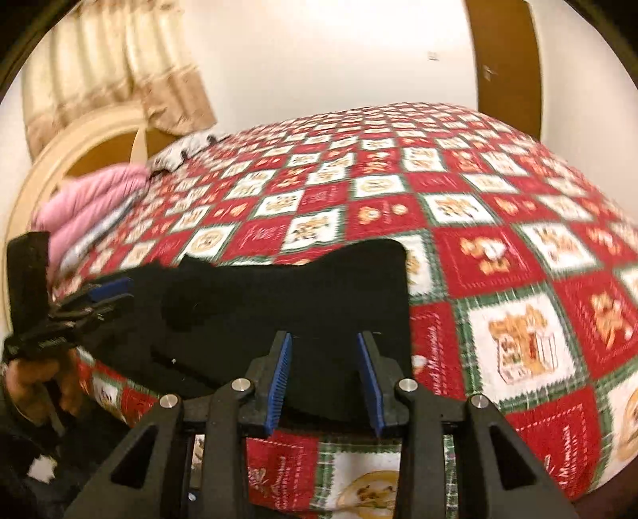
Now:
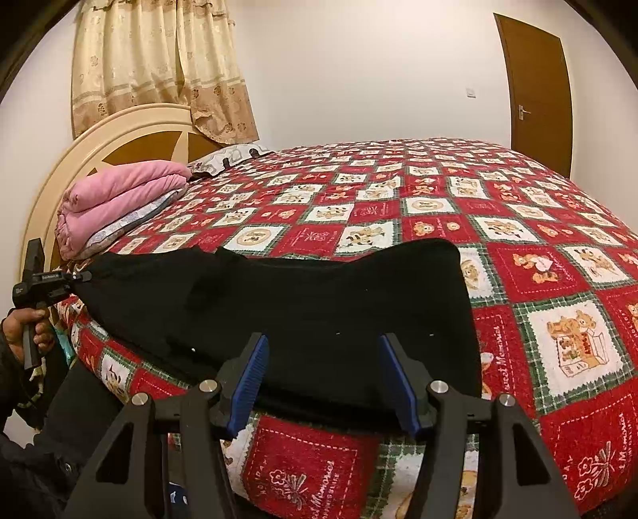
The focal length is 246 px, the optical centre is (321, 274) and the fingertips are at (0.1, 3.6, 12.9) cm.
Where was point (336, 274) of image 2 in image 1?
[287, 278]
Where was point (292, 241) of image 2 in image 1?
[241, 242]
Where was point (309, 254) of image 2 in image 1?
[256, 255]
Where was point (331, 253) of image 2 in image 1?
[277, 252]
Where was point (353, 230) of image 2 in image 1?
[300, 222]
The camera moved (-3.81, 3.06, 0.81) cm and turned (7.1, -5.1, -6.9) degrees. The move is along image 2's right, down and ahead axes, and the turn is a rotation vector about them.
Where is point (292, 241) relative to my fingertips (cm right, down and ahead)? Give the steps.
Match in image 1: (241, 242)
Lens distortion: too large to triangulate
Depth ≈ 33.3 cm
Right of the camera = (x − centre x) × depth / focal length = (292 − 321) × 33.3 / 246 = -3.9 cm
Down from the camera = (y − centre y) × depth / focal length = (241 − 274) × 33.3 / 246 = -4.5 cm
Offset = (right, down, depth) − fingertips = (-3.9, -4.5, 33.3) − (0.1, 3.6, 12.9) = (-4.0, -8.1, 20.4) cm
Between the fingers? no
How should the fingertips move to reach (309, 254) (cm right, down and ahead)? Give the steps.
Match in image 1: (256, 255)
Lens distortion: too large to triangulate
Depth ≈ 29.7 cm
Right of the camera = (x − centre x) × depth / focal length = (309 − 321) × 29.7 / 246 = -1.4 cm
Down from the camera = (y − centre y) × depth / focal length = (254 − 274) × 29.7 / 246 = -2.4 cm
Offset = (right, down, depth) − fingertips = (-1.4, -2.4, 29.7) − (0.1, 3.6, 12.9) = (-1.5, -6.0, 16.8) cm
Between the fingers? no
